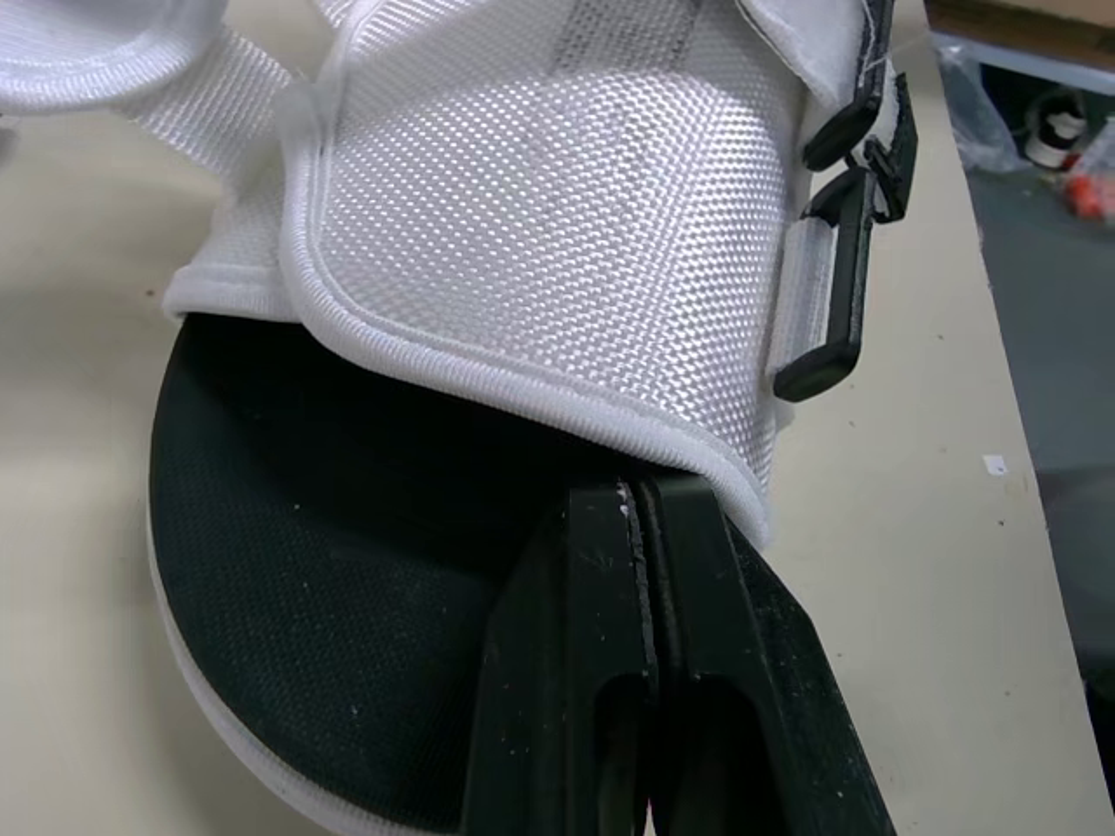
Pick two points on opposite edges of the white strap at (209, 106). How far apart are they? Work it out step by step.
Real size ≈ 2.1 cm
Endpoints: (180, 150), (252, 43)
Size in the image = sqrt((252 - 180)^2 + (150 - 43)^2) = 129 px
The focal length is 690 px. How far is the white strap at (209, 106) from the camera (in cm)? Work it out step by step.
Depth = focal length * real size / size in the image = 690 * 2.1 / 129 = 11.2 cm
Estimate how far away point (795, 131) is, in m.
0.110
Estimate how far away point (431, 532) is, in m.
0.093
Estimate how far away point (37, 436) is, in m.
0.121
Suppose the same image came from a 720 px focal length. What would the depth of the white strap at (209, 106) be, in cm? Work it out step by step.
Depth = focal length * real size / size in the image = 720 * 2.1 / 129 = 11.7 cm
